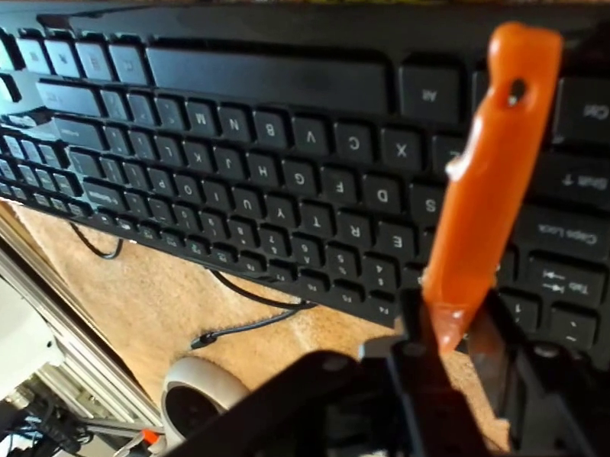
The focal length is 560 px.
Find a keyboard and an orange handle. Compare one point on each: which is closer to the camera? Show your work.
Keyboard: pixel (237, 133), depth ~ 22.5 cm
Orange handle: pixel (488, 172), depth ~ 12.5 cm
Depths: 12.5 < 22.5
Answer: orange handle
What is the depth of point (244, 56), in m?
0.198
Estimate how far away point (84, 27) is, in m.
0.243
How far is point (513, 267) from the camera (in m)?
0.188
